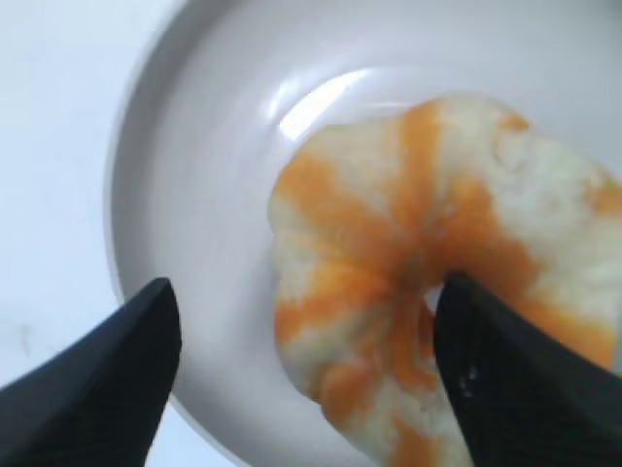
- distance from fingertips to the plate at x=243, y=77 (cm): 11.8
